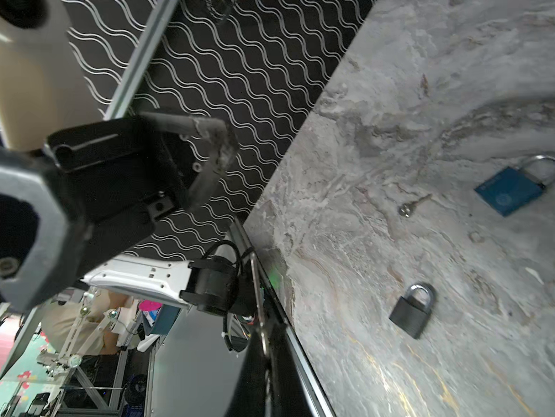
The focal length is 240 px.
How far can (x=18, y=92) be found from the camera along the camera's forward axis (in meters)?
0.112

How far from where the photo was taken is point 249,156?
683mm

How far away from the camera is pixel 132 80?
19.32 inches

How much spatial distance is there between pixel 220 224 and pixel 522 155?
64.5 cm

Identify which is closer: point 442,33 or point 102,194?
point 102,194

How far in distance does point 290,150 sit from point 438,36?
351mm

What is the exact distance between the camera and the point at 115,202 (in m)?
0.136

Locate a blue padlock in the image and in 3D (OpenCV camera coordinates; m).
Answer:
(509, 191), at (0.221, -0.015, 0.237)

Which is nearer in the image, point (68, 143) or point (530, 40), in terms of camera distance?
point (68, 143)

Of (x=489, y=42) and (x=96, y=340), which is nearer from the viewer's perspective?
(x=489, y=42)

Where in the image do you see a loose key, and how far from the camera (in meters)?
[413, 206], 0.318 meters

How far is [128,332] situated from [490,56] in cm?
140.4

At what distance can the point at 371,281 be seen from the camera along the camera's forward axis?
1.063ft

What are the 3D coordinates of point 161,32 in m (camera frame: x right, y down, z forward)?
(-0.244, -0.345, 0.485)

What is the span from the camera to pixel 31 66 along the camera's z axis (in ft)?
0.369

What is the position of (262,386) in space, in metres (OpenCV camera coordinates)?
(-0.004, 0.046, 0.066)

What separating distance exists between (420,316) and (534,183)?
0.507 feet

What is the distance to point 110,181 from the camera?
13.4 cm

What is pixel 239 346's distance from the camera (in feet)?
1.554
